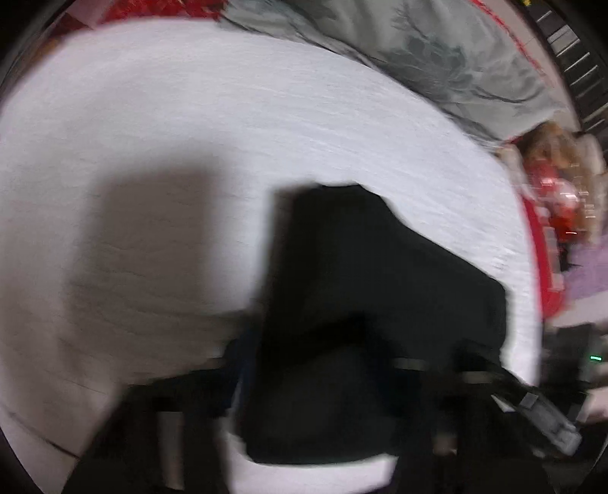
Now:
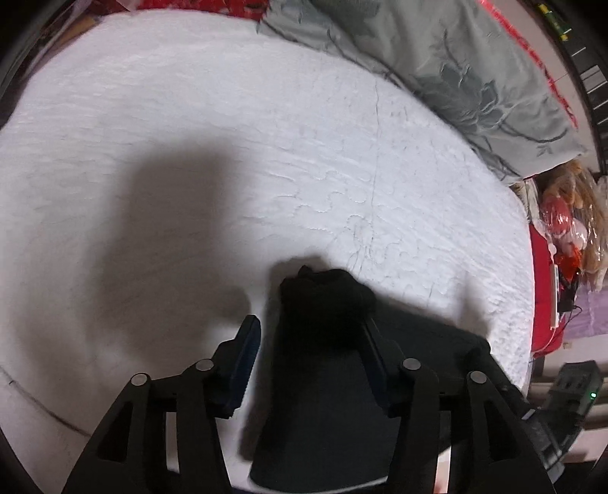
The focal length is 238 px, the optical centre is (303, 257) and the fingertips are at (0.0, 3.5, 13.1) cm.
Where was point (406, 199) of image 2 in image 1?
[394, 166]
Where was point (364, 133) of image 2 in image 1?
[343, 108]
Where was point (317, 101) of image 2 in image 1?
[290, 85]
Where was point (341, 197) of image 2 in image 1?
[331, 170]
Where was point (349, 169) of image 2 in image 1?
[335, 142]
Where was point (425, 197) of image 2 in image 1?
[412, 163]
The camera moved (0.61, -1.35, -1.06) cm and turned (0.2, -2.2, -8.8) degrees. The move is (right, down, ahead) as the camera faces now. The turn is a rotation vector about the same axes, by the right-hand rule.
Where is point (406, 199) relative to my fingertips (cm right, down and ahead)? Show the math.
Match in image 1: (394, 166)
Lens distortion: too large to triangulate
Depth by eye ≈ 20.2 cm
Right of the camera ≈ 9.6 cm
Down from the camera ≈ -5.4 cm
Offset = (right, down, depth) - fingertips = (9.6, -5.4, 20.2) - (0.0, 3.5, 13.1) = (9.6, -8.9, 7.1) cm
Between the fingers? no
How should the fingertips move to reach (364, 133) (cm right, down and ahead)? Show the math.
Match in image 1: (343, 108)
Lens distortion: too large to triangulate
Depth by eye ≈ 20.6 cm
Right of the camera ≈ 6.1 cm
Down from the camera ≈ -12.3 cm
Offset = (right, down, depth) - fingertips = (6.1, -12.3, 20.6) - (0.0, 3.5, 13.1) = (6.1, -15.8, 7.5) cm
Between the fingers? no
